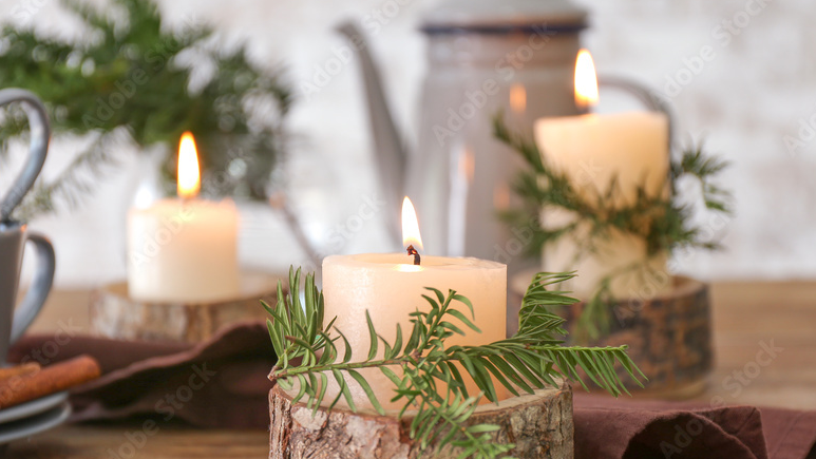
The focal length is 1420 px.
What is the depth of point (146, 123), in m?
0.82
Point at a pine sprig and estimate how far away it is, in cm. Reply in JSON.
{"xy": [442, 370], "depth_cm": 49.3}
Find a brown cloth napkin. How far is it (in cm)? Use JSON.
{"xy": [169, 376], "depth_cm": 64.2}
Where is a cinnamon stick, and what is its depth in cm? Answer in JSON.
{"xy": [11, 390], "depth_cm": 57.7}
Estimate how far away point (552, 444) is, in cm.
50.9
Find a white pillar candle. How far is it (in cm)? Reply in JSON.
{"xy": [592, 179], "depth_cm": 68.4}
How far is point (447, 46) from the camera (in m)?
0.84
